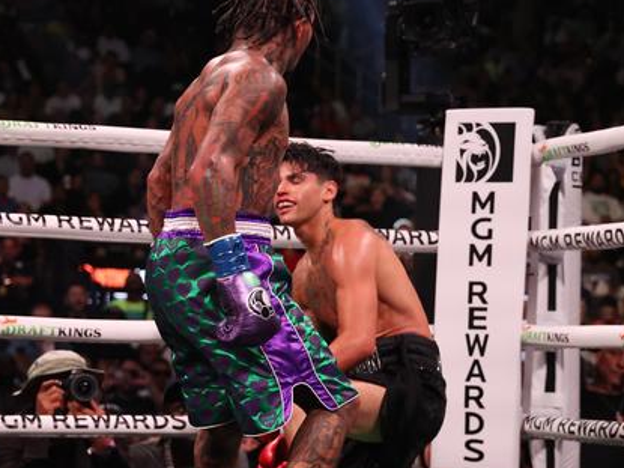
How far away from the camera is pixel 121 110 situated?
1299cm

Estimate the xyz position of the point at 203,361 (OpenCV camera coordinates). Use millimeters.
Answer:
(-264, 312, 3674)

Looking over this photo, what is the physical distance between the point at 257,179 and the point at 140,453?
2.08 meters

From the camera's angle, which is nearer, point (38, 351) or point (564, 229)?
point (564, 229)

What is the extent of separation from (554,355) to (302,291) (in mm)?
989

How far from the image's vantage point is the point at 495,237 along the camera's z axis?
5.10m

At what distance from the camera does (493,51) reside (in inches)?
624

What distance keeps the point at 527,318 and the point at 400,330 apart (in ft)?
2.41

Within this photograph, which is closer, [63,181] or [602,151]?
[602,151]

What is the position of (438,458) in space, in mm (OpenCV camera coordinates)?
(431, 765, 5132)

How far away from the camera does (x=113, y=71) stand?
1344 cm

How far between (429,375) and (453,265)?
0.62m

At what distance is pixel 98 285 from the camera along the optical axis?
7994 mm

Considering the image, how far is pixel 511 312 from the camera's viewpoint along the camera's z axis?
198 inches

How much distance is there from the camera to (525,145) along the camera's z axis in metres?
5.14

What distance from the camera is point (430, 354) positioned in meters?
4.67

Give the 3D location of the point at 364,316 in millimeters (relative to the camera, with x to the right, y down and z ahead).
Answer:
(154, 242, 4406)

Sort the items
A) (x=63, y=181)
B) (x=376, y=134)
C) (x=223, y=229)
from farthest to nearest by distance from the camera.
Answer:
(x=376, y=134)
(x=63, y=181)
(x=223, y=229)

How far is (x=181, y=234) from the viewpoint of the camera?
143 inches

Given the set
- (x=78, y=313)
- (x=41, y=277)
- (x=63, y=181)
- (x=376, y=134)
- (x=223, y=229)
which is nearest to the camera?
(x=223, y=229)

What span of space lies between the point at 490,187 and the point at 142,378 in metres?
3.02

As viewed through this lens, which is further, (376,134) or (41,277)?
(376,134)

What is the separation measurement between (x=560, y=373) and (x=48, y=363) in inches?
68.2
